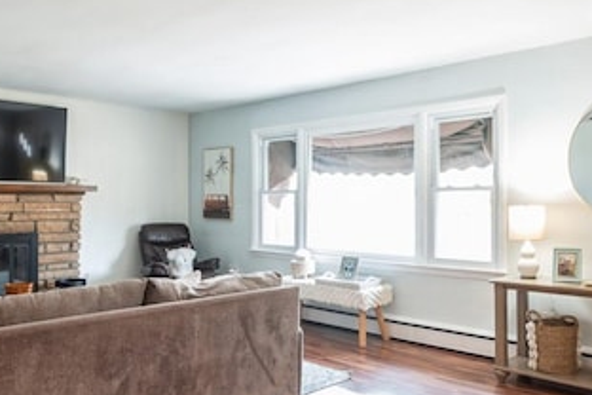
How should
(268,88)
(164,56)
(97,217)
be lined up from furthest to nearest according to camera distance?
(97,217) > (268,88) > (164,56)

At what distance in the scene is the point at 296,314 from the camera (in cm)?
339

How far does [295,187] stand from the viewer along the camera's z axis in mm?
6011

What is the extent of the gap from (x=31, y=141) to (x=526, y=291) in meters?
5.01

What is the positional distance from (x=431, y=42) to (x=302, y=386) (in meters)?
2.53

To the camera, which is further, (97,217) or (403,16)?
(97,217)

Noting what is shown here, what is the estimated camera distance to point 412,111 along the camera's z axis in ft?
15.9

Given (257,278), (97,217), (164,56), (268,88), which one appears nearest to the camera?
(257,278)

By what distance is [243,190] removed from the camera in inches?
259

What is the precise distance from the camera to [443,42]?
393 cm

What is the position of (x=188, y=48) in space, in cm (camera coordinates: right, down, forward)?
(-79, -112, 423)

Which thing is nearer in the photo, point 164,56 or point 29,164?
point 164,56

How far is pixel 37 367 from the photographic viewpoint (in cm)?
235

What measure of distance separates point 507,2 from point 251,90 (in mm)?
3111

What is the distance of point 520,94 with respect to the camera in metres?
4.12

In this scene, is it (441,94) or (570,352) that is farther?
(441,94)

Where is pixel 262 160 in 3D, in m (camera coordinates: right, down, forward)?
(-0.36, -0.43, 6.41)

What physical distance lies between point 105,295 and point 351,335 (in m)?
2.99

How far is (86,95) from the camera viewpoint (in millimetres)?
6298

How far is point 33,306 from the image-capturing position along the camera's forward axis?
247 cm

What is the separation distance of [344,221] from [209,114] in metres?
2.55

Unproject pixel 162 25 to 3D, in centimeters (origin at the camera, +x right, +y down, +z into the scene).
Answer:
(-87, -113, 372)

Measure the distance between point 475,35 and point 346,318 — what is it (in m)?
2.91
